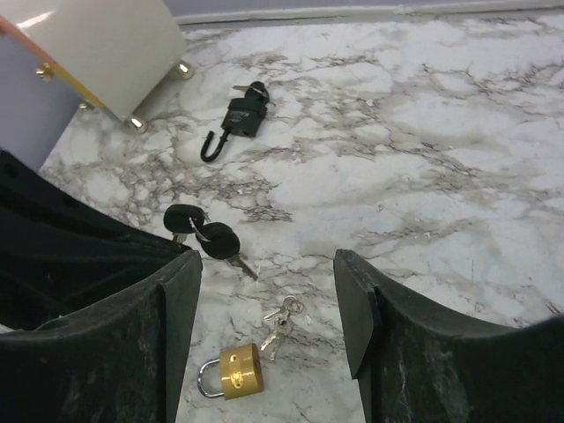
If a scanner read this picture from top to bottom, which of the brass padlock at pixel <239, 370> or the black padlock at pixel <239, 118> would get scanned first?
=> The black padlock.
If you spun the picture half a turn, which of the black padlock at pixel <239, 118> or the brass padlock at pixel <239, 370> would sit higher in the frame?
=> The brass padlock.
